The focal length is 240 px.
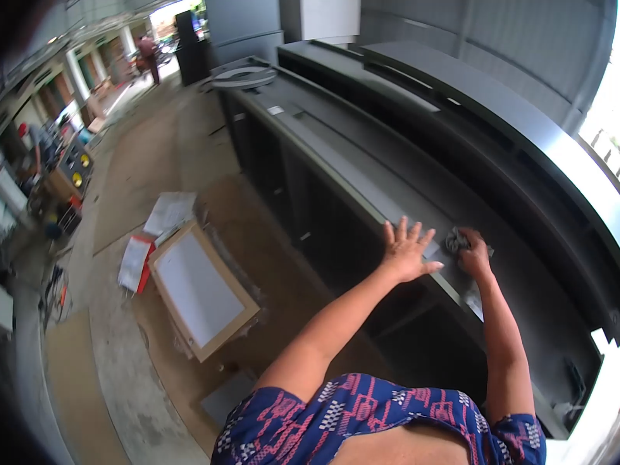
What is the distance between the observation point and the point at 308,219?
112.8cm

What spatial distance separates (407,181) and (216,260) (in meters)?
0.93

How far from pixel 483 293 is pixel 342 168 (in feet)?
1.59

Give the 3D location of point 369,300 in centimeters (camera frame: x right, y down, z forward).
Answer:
(10.2, 12.1, 39.8)

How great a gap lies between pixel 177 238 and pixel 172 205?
0.49 m

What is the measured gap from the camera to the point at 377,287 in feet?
1.33

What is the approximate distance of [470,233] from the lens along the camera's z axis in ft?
1.53

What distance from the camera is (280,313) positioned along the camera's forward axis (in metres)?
1.31

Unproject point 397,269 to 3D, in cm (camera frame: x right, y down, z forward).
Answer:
(16.2, 7.0, 41.7)

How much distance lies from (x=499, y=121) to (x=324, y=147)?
0.53 metres

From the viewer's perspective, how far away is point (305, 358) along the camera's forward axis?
0.30m

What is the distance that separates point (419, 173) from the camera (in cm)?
61.2

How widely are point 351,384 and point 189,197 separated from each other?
65.37 inches

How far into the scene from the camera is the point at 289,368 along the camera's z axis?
280mm

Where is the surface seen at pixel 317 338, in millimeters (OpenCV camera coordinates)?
(9, 163, 341)

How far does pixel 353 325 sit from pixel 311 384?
13.5 cm

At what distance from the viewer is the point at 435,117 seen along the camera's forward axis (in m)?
0.55

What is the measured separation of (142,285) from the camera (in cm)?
150.3
